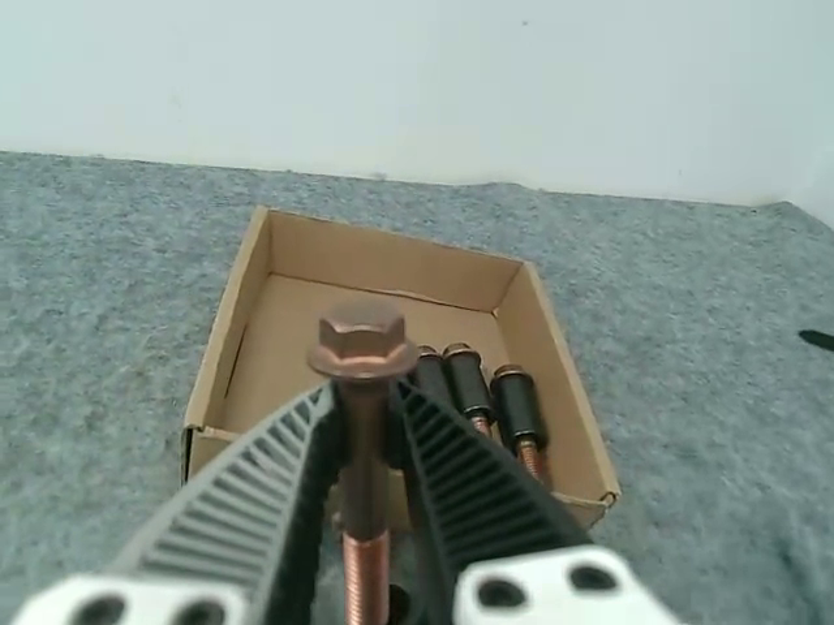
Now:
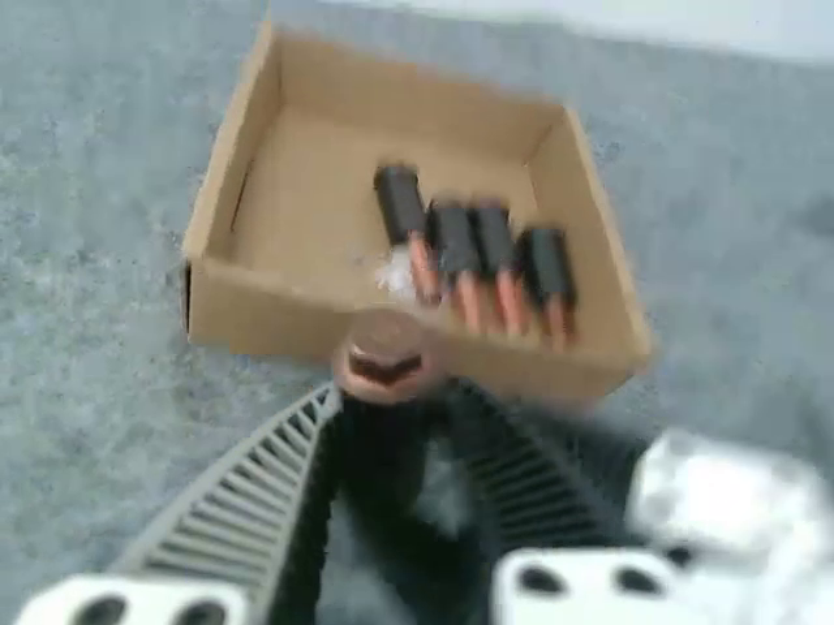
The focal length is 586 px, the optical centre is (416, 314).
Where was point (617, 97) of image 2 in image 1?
[573, 244]
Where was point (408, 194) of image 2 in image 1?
hidden
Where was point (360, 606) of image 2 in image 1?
out of view
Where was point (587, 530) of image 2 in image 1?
on the gripper
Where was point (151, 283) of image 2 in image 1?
[152, 448]
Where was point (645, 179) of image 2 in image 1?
[605, 317]
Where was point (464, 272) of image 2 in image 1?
hidden
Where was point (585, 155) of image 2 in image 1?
[543, 304]
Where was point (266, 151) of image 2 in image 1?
[258, 316]
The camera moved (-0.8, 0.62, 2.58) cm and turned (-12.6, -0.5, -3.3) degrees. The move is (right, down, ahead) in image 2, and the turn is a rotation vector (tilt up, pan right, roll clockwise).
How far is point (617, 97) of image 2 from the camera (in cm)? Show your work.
In image 1: (573, 244)
Lens distortion: small
Without the rotation = (573, 244) rotated by (12.6, 0.5, 3.3) degrees = (595, 117)
Disparity in x = 595 - 617 = -22 px
Pixels from centre = 595 - 416 = 179 px
Depth = (focal length * move right - pixels from centre * move ahead) / disparity = (586 * (-0.8) - 179 * 2.58) / (-22) = (-468.8 - 461.82) / (-22) = -930.62 / (-22) = 42.3 cm
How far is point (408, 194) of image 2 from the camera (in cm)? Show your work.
In image 1: hidden, so can't triangulate
Depth ~ 27.1 cm
